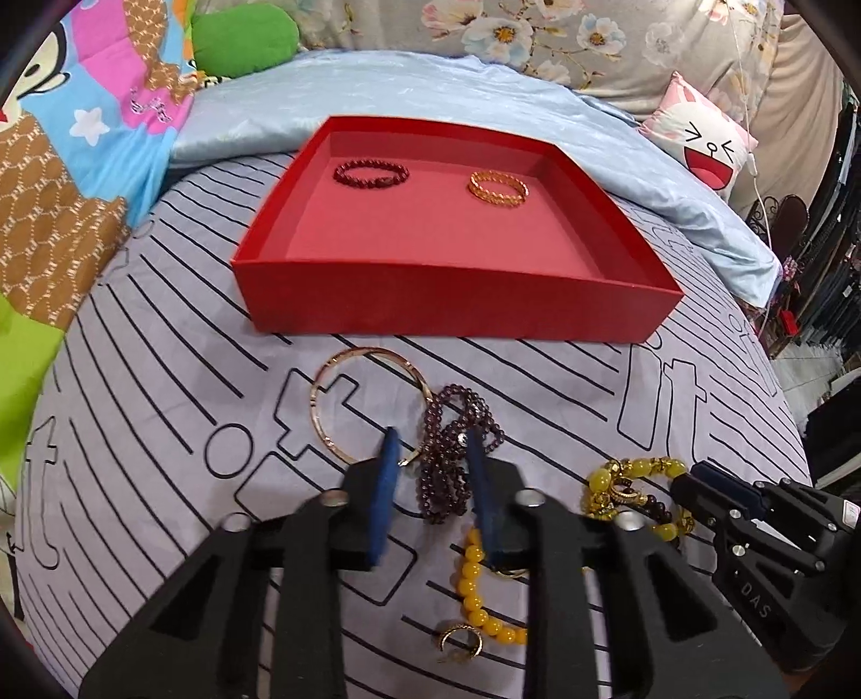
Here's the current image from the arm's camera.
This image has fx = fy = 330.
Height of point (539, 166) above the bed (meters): 0.015
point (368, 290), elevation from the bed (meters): 0.034
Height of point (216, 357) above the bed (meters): 0.000
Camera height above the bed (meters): 0.136
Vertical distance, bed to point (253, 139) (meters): 0.026
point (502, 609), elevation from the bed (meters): 0.000
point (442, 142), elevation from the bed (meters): 0.023
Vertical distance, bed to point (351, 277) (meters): 0.042
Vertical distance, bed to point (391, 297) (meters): 0.030
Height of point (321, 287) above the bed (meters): 0.036
